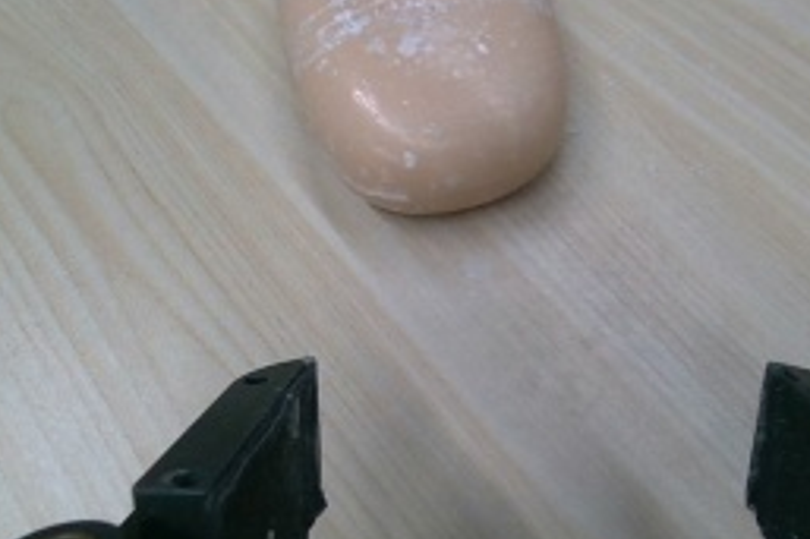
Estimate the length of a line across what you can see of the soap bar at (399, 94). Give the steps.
Actual size ≈ 5.3 cm
Edges: (297, 94), (562, 94)
Size in pixels = 562 - 297 = 265 px
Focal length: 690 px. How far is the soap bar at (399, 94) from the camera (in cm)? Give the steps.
Distance from the camera = focal length · actual size / size in pixels = 690 · 5.3 / 265 = 13.8 cm
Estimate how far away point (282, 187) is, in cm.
15.4
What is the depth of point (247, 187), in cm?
15.4
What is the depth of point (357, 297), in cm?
14.6
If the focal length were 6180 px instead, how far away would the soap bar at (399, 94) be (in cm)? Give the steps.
Distance from the camera = focal length · actual size / size in pixels = 6180 · 5.3 / 265 = 123.6 cm
